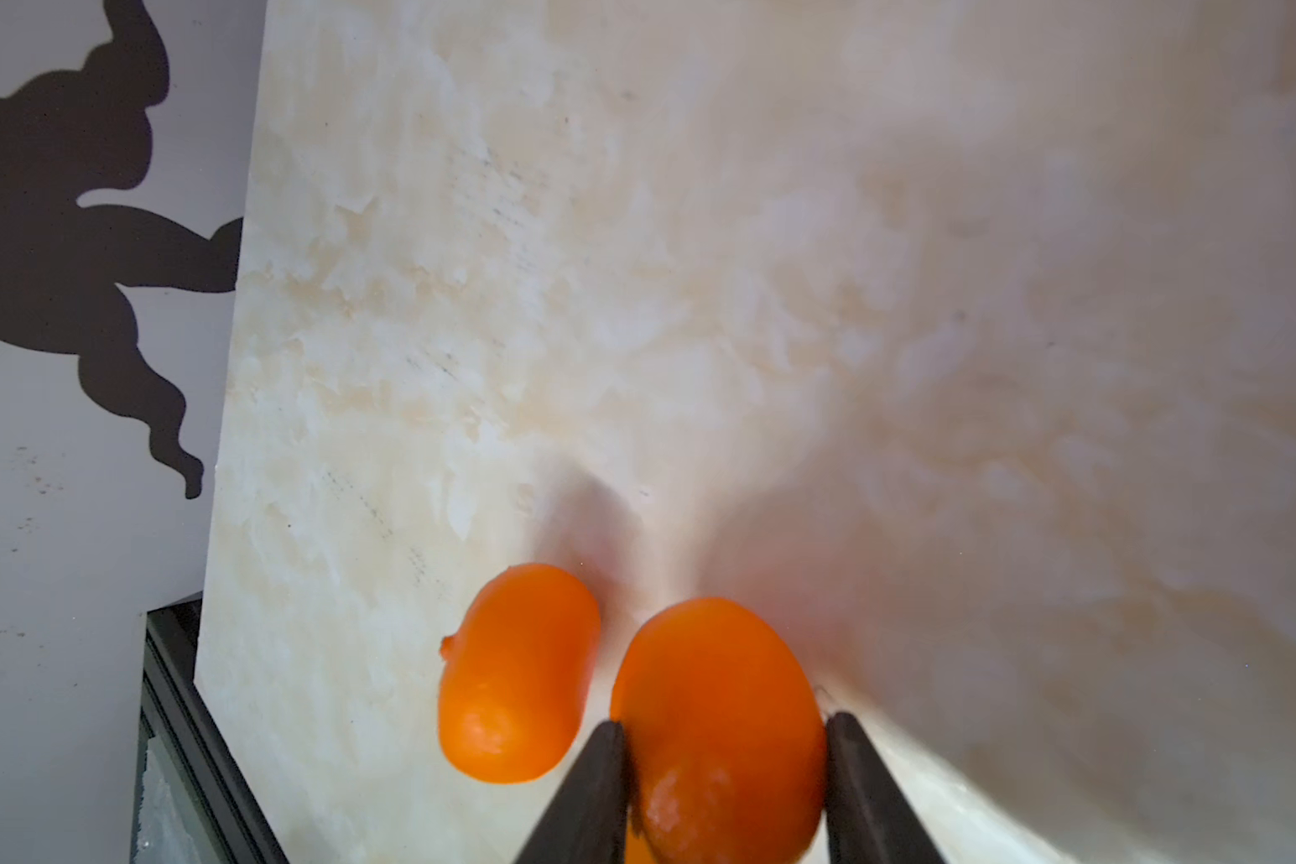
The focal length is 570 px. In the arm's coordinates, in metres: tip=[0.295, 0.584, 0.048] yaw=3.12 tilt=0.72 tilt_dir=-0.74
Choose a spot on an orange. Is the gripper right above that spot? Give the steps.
Orange: pixel (720, 783)
Spot straight below the gripper: (720, 747)
Error right in the picture ≈ 0.008 m
Error up in the picture ≈ 0.003 m
Picture right, in the arm's axes = (cos(yaw), sin(yaw)) = (cos(3.12), sin(3.12)) = (-1.000, 0.022)
Picture up, in the arm's axes = (-sin(yaw), cos(yaw)) = (-0.022, -1.000)
Move = error right * picture right + error up * picture up = 0.008 * (-1.000, 0.022) + 0.003 * (-0.022, -1.000) = (-0.008, -0.003) m
Target = tip + move = (0.295, 0.584) + (-0.008, -0.003) = (0.287, 0.581) m
Distance to move = sqrt((-0.008)^2 + (-0.003)^2) = 0.009 m
Lined up (within 0.02 m)? 0.009 < 0.02, so yes
